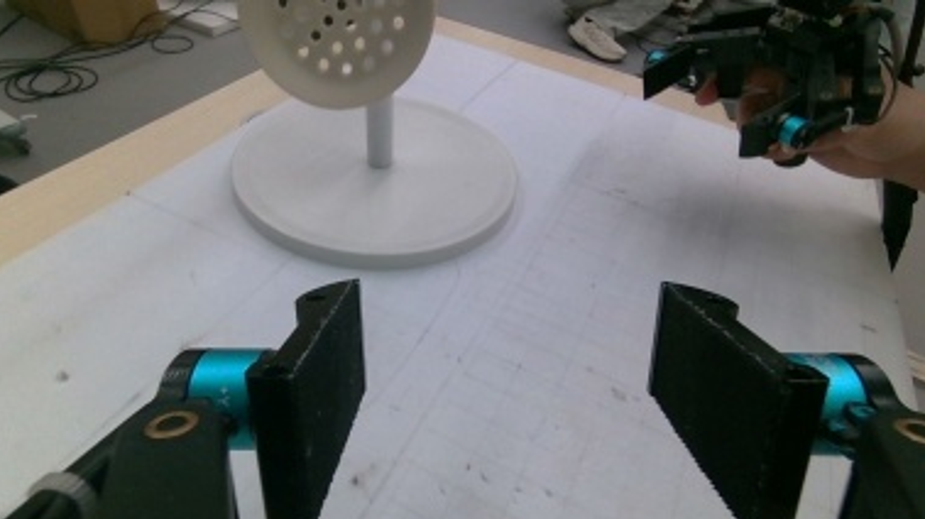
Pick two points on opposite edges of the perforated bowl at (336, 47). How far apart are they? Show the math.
Real size ≈ 8.6 cm
Edge pixels: (255, 53), (422, 53)
Size in the image = 422 − 255 = 167 px
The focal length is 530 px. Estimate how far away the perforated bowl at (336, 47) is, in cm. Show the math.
Distance from the camera = focal length × real size / size in the image = 530 × 8.6 / 167 = 27.3 cm
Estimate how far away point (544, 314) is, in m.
0.33
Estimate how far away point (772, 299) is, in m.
0.36
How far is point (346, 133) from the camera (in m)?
0.42
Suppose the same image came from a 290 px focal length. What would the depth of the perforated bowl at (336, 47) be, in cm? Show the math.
Distance from the camera = focal length × real size / size in the image = 290 × 8.6 / 167 = 14.9 cm
